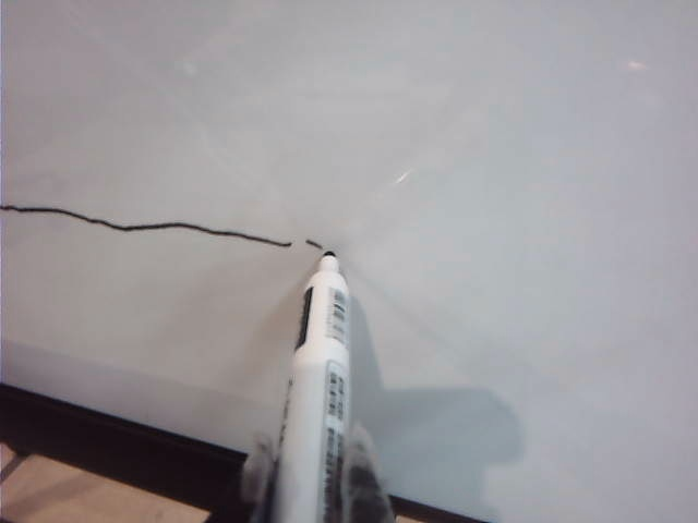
(1) Is the spot at (x=248, y=505) in excess of 0.05 m from the lens? Return JSON.
Solution: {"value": true}
